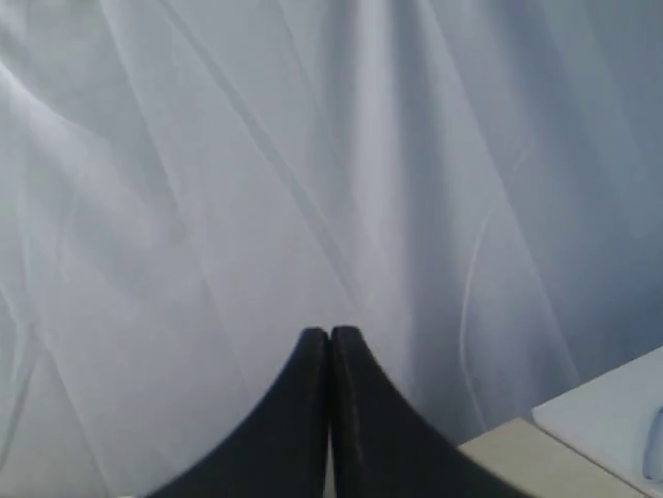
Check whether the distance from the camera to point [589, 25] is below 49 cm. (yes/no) No.
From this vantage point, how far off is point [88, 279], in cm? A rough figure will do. 78 cm.
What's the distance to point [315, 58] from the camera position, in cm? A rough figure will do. 82 cm.
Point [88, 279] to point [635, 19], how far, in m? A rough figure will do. 0.99 m.
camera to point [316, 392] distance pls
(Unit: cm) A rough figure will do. 9 cm.
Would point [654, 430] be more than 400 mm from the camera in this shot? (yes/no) Yes.
